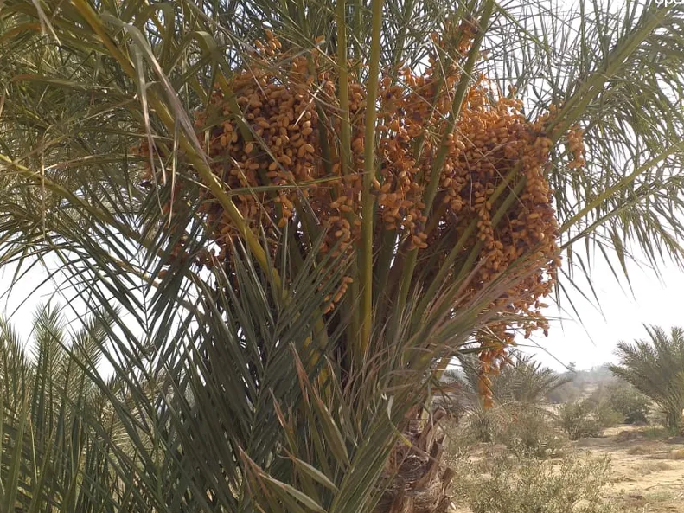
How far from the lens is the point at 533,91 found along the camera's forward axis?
2.90m

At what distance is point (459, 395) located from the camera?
2.58 meters

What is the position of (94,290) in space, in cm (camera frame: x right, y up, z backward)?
(-65, -9, -201)

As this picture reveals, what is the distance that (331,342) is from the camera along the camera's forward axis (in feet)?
6.07

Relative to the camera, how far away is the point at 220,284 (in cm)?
191

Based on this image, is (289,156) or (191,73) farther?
(289,156)

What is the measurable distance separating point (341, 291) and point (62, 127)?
0.80 m

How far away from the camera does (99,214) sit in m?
2.21

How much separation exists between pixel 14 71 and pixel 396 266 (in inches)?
52.2

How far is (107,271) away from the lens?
6.78 ft

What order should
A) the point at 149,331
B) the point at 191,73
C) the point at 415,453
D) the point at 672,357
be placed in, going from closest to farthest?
the point at 191,73
the point at 149,331
the point at 415,453
the point at 672,357

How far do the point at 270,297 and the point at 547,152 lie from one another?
919 mm

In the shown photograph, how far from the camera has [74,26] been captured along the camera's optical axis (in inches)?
56.9

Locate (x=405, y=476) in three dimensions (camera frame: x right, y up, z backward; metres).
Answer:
(0.19, -0.67, -2.32)

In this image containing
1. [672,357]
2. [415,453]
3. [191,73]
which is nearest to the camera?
[191,73]

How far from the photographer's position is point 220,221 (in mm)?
1993

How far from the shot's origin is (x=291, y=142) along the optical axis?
6.59 ft

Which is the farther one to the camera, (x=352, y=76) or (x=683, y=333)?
(x=683, y=333)

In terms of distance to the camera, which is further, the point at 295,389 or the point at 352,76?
the point at 352,76

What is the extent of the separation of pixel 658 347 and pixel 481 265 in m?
11.9

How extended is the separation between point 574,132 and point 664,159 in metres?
0.68

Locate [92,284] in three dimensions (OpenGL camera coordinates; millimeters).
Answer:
(-667, -74, -2037)

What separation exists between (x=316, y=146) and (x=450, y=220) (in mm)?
519
